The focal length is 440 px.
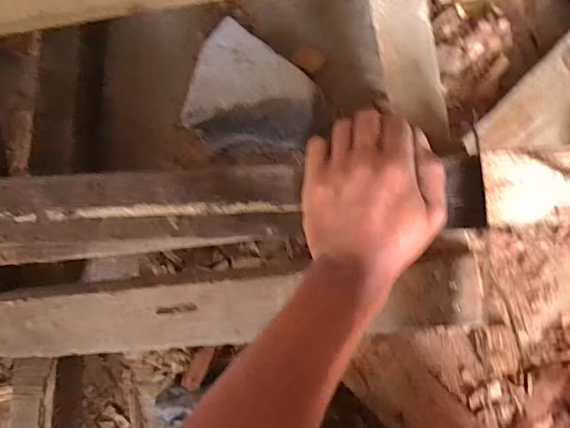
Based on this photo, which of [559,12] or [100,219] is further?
[559,12]

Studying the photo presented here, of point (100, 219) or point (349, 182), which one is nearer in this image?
point (349, 182)

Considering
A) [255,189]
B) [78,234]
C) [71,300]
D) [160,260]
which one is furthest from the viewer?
[160,260]

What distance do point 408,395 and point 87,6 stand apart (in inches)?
18.64

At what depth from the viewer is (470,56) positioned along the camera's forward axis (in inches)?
18.50

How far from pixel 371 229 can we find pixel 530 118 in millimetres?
255

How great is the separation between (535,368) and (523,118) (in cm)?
25.7

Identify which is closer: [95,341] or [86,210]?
[86,210]

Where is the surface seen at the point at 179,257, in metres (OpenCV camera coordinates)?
(-0.120, 0.051, 0.535)

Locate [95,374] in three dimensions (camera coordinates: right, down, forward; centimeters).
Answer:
(-22.7, 19.6, 56.8)

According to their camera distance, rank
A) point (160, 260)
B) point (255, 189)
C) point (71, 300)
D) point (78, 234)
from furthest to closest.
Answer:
point (160, 260), point (71, 300), point (78, 234), point (255, 189)

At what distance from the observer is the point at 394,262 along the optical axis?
0.31m

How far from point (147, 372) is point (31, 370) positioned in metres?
0.12

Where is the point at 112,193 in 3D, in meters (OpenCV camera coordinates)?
(-0.142, -0.018, 0.387)

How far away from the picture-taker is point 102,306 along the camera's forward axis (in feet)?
1.46

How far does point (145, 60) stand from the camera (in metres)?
0.55

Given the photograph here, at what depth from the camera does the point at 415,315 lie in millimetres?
387

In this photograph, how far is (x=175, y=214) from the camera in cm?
37.1

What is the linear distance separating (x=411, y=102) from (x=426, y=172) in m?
0.09

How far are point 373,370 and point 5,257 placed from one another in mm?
384

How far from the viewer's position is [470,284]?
374mm

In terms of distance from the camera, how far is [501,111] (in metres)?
0.44

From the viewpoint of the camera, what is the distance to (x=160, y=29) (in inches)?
21.56
